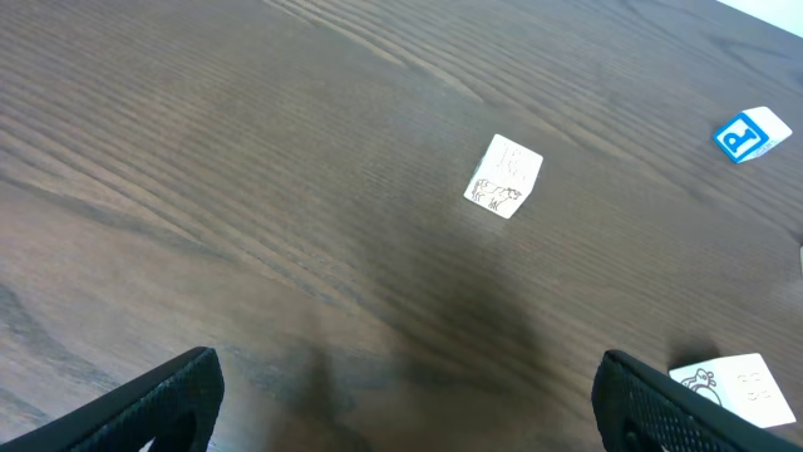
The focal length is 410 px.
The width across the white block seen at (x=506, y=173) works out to 1.2 inches.
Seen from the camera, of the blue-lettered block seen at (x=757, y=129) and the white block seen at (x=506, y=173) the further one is the blue-lettered block.
